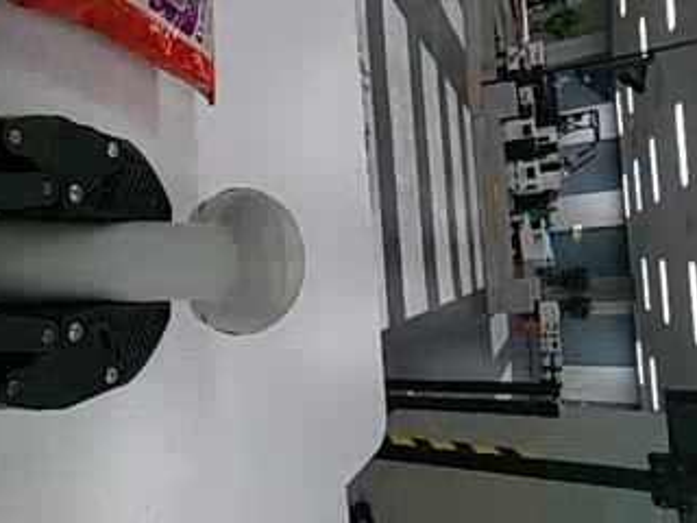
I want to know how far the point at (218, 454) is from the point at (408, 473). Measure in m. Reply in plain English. Roughly 2.15 m in a straight line.
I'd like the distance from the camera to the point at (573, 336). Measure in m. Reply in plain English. It's roughly 13.27 m from the lens.
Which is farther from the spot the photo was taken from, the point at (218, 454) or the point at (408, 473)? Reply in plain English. That would be the point at (408, 473).
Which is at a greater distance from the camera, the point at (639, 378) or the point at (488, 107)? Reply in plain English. The point at (639, 378).
